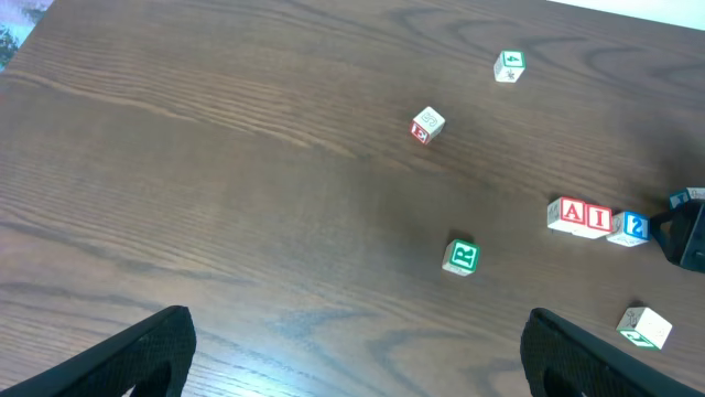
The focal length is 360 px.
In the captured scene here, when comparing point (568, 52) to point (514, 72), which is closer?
point (514, 72)

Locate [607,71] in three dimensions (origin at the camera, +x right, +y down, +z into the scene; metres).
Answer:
(0.369, -0.186, 0.517)

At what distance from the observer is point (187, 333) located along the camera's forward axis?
94 millimetres

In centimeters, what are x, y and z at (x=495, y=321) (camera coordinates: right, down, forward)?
(15.6, 13.7, 39.7)

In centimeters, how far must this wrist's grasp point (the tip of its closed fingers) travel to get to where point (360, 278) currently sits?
32.0

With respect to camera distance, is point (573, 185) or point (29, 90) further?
point (29, 90)

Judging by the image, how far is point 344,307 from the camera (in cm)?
39.9

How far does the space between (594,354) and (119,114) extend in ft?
1.86

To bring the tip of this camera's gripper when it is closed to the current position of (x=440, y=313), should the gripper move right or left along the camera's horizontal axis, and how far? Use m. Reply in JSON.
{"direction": "right", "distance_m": 0.096}

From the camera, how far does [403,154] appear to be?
0.47m

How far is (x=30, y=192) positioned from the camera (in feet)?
1.44

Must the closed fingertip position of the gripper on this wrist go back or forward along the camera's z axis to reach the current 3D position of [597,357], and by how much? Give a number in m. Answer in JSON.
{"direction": "back", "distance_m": 0.028}

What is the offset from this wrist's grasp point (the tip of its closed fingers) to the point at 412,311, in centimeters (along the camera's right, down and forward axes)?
(6.5, 9.2, 30.3)

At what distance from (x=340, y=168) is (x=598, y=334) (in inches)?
13.83

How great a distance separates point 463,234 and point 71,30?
634 mm

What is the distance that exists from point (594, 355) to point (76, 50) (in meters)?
0.68

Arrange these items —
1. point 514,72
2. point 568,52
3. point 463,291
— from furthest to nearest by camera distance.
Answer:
1. point 568,52
2. point 514,72
3. point 463,291

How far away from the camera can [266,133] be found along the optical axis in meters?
0.47

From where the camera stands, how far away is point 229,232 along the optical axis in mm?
426

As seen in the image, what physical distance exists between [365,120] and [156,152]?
0.900 ft

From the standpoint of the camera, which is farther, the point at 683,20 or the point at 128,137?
the point at 683,20

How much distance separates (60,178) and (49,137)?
2.58 inches

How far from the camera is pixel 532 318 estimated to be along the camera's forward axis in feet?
0.30

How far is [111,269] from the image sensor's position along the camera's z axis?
0.41 m

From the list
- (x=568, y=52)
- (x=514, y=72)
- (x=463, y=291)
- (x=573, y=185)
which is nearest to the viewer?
(x=463, y=291)

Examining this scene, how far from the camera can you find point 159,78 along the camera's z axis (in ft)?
1.64

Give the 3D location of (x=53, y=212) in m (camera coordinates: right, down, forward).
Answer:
(-0.367, 0.017, 0.431)
